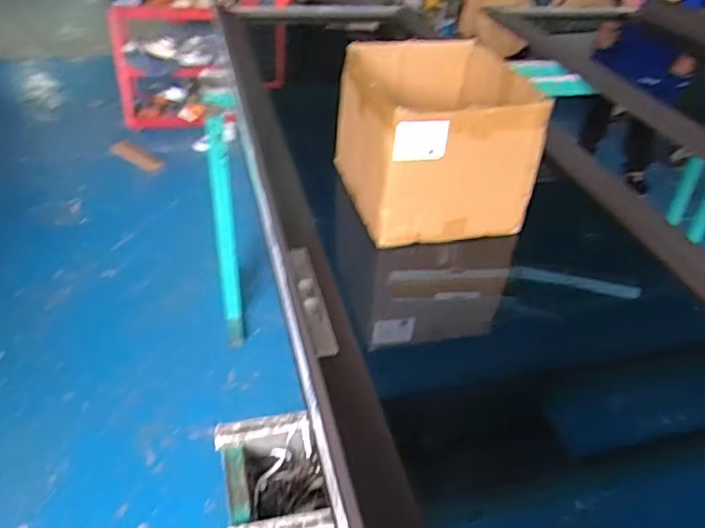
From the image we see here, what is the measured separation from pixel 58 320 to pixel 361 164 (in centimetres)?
160.6

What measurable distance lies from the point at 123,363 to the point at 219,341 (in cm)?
32.1

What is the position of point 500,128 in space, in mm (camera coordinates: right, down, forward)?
(239, -218, 963)

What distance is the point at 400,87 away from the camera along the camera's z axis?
4.064 ft

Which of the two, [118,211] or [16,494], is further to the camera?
[118,211]

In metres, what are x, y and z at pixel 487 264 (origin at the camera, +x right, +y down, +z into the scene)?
(0.261, 0.001, 1.154)

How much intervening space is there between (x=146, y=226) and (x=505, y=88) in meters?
1.936

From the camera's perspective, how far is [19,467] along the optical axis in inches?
65.99

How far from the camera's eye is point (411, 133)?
0.936m

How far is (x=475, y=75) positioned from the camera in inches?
49.65

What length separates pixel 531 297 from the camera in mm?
2264

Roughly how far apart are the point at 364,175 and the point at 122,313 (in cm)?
148.1

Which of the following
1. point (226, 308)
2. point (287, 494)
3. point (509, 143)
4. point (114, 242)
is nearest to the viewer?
point (287, 494)

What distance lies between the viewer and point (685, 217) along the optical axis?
2.450 metres

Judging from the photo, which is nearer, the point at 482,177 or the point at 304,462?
the point at 304,462

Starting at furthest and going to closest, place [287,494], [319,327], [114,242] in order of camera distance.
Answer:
[114,242] → [319,327] → [287,494]

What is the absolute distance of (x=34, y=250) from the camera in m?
2.540

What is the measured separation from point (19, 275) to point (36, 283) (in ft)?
0.324

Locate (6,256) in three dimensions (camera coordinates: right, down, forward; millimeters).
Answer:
(-1448, -33, 2504)

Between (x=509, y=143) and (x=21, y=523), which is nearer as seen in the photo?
(x=509, y=143)

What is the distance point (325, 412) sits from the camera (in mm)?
668

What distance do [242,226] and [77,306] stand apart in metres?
0.757

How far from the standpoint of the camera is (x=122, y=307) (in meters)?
2.254
